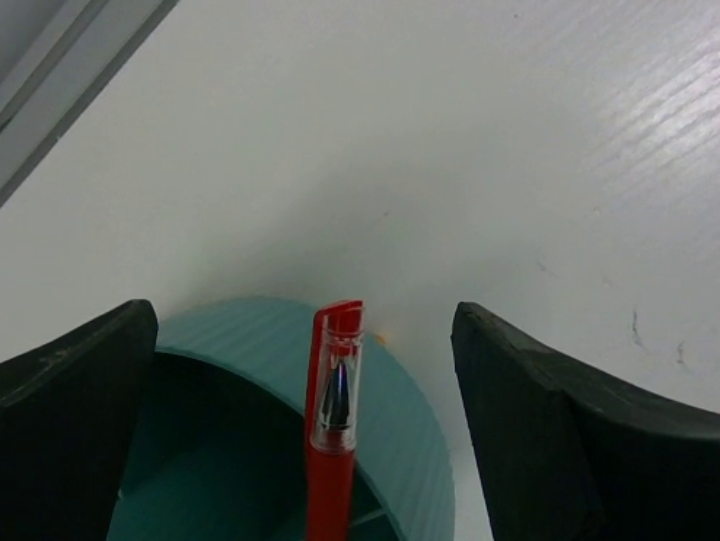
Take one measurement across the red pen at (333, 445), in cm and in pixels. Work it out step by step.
Actual size ≈ 1.2 cm
Edge pixels: (305, 444), (355, 447)
Size in pixels = √((355 - 305)² + (447 - 444)²) = 50 px
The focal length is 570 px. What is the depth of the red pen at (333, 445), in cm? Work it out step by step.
Depth = focal length · actual size / size in pixels = 570 · 1.2 / 50 = 13.7 cm
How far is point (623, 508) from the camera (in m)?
0.065
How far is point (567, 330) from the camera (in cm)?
20.8
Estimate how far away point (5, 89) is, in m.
0.303
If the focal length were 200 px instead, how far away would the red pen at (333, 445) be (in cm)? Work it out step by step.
Depth = focal length · actual size / size in pixels = 200 · 1.2 / 50 = 4.8 cm
